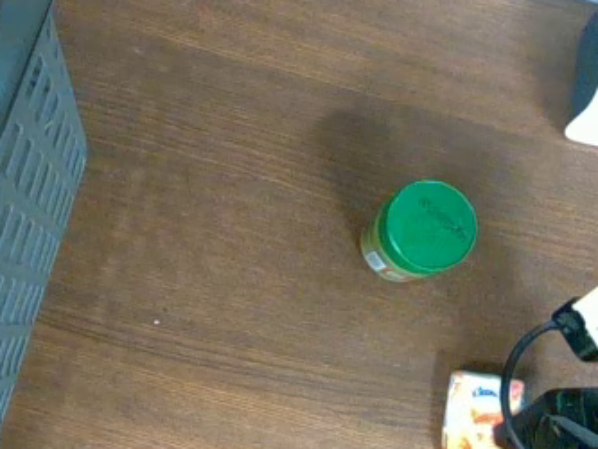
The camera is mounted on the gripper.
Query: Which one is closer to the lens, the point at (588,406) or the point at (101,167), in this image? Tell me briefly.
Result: Closer: the point at (588,406)
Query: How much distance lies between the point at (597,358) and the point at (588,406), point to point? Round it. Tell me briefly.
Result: ~4 centimeters
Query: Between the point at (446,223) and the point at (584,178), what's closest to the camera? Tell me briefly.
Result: The point at (446,223) is nearer the lens.
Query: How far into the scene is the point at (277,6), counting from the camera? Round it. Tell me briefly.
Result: 55 centimeters.
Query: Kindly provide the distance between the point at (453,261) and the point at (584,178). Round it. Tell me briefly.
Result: Close to 20 centimeters.
